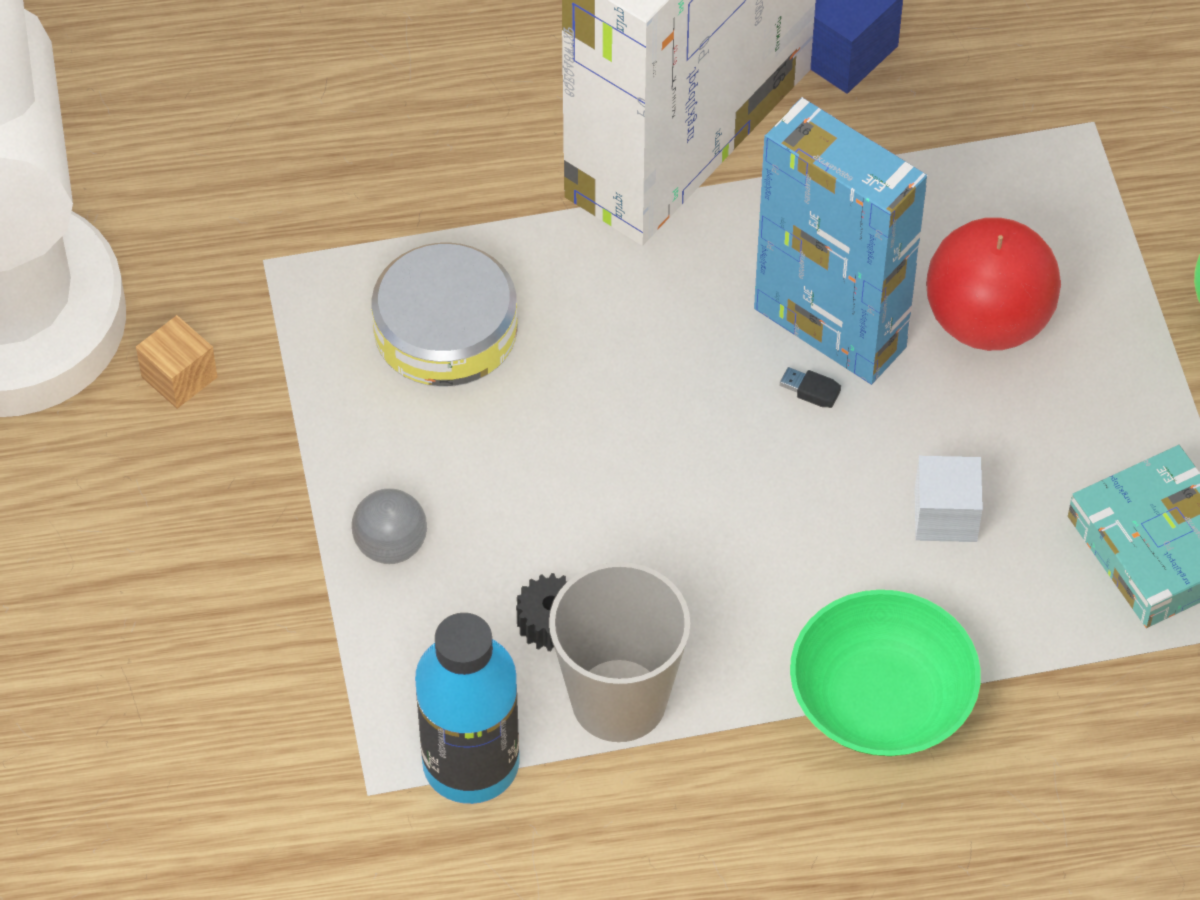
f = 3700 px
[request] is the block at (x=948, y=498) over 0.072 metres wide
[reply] No.
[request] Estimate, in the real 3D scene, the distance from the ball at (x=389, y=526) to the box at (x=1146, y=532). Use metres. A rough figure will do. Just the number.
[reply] 0.4
